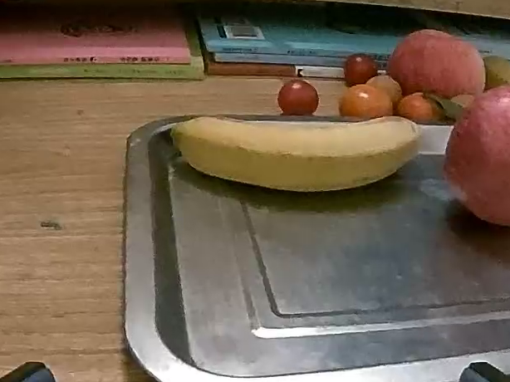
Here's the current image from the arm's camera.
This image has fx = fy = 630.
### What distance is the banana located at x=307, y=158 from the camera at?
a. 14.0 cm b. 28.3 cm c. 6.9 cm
b

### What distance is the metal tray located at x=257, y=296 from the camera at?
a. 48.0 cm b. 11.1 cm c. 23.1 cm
c

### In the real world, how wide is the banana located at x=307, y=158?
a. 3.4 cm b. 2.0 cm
a

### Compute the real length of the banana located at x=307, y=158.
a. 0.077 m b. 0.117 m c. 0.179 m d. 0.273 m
b

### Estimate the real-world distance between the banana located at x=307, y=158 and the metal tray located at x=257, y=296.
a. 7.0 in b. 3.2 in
b

